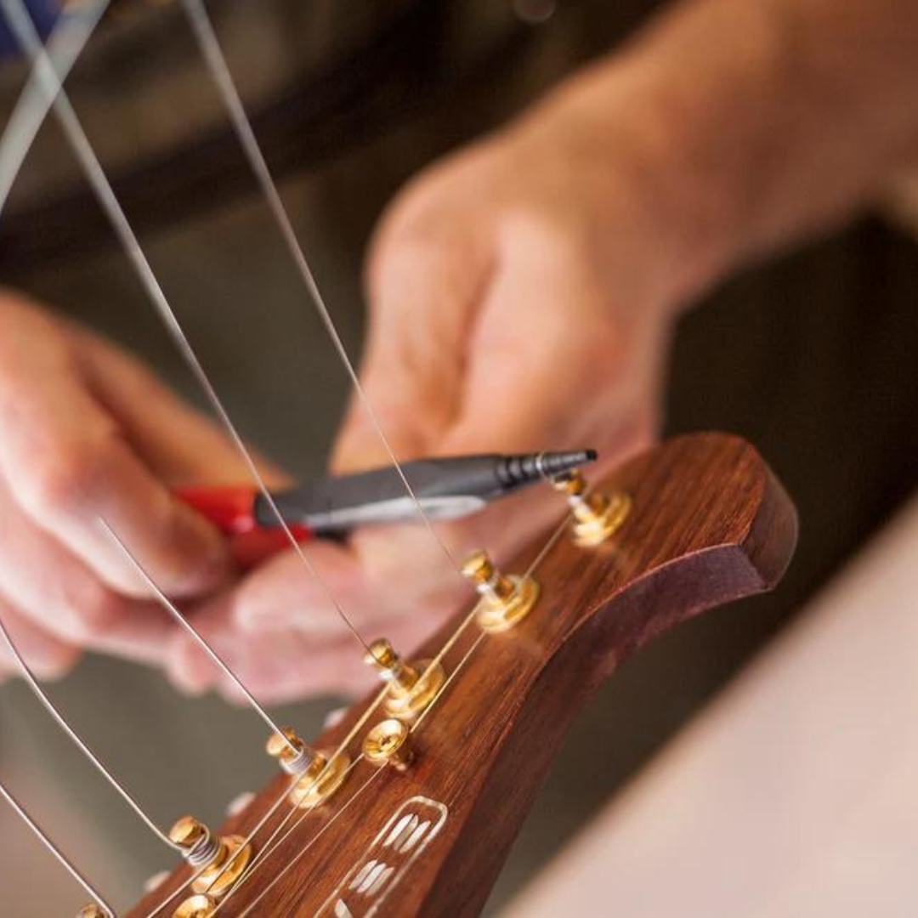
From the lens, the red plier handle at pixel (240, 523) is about 45 centimeters away.
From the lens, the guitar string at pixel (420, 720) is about 37 centimeters away.
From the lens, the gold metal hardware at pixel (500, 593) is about 38 centimeters away.
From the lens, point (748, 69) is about 66 centimeters away.
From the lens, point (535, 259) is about 54 centimeters away.
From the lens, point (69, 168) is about 66 centimeters away.
